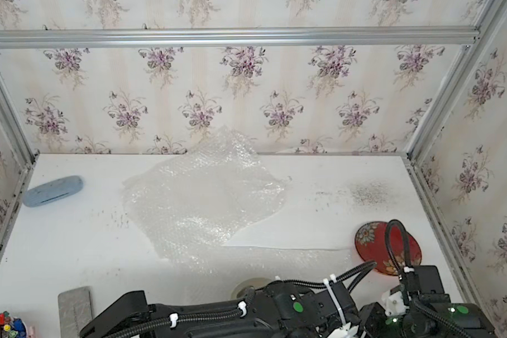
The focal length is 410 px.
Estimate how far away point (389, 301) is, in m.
0.78
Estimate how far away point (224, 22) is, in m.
0.97
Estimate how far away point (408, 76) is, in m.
1.08
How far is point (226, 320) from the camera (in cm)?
51.0
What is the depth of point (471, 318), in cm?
57.3
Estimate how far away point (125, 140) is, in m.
1.21
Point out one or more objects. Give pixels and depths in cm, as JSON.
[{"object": "bubble wrap around orange plate", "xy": [220, 180], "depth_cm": 114.5}]
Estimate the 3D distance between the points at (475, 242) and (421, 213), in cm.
14.2
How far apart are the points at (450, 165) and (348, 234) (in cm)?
36.9
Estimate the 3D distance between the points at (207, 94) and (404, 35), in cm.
49.9
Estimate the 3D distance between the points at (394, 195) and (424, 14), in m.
0.46
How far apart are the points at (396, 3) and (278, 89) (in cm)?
33.7
